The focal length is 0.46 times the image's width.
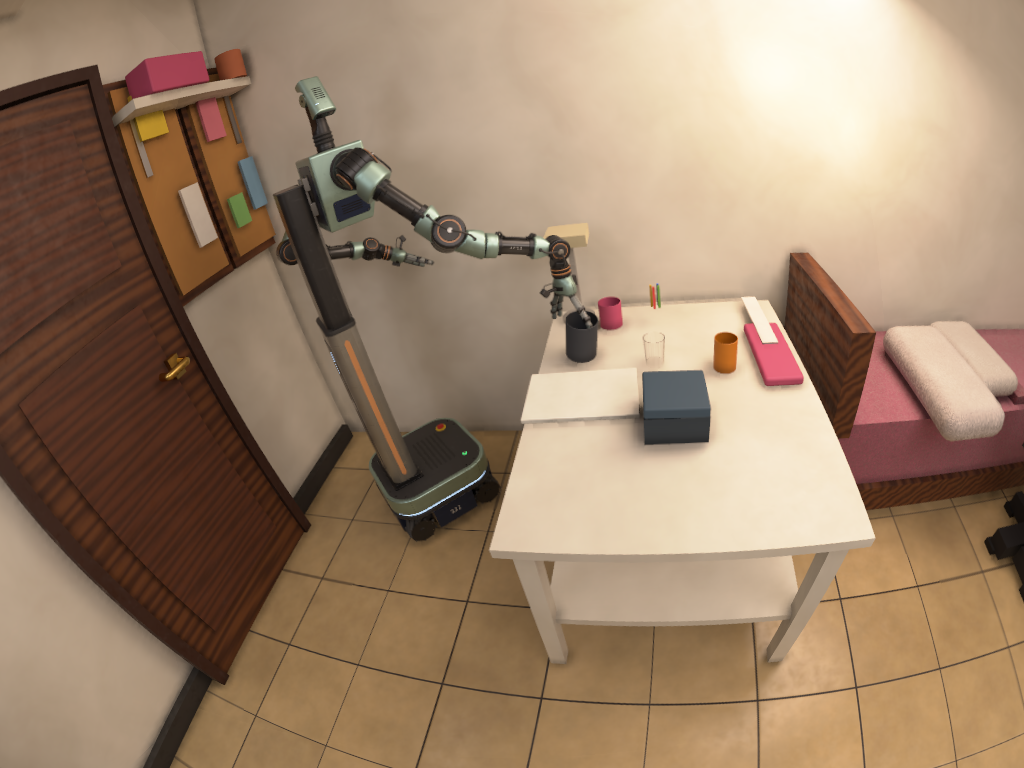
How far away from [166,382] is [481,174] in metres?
1.389

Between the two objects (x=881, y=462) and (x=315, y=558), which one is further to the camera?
(x=315, y=558)

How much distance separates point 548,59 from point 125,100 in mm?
1552

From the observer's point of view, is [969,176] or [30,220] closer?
[30,220]

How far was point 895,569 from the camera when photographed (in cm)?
125.7

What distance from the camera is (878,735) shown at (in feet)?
2.739

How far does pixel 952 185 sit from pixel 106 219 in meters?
3.118

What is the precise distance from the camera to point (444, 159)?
1.669 m

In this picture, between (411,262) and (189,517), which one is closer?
(189,517)

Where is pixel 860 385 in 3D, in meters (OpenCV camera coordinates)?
(1.056, 0.005, 1.175)

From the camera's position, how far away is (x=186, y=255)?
149.5 centimetres

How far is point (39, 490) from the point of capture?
2.844 ft

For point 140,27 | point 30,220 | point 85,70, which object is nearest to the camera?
point 30,220

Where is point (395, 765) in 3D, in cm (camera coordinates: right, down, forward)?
(-36.7, 120.1, 113.0)

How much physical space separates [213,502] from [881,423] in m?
2.427

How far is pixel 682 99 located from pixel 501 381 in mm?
1454

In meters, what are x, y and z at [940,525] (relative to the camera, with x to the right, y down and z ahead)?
(1.729, 0.571, 1.308)

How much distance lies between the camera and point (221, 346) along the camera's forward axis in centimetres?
177.5

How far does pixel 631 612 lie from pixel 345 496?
1575 mm

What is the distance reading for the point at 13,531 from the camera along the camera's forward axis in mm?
809

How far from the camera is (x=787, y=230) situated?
5.053 ft

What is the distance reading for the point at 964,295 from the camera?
1.428 metres

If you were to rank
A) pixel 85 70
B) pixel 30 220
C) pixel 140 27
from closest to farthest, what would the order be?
pixel 30 220 < pixel 85 70 < pixel 140 27
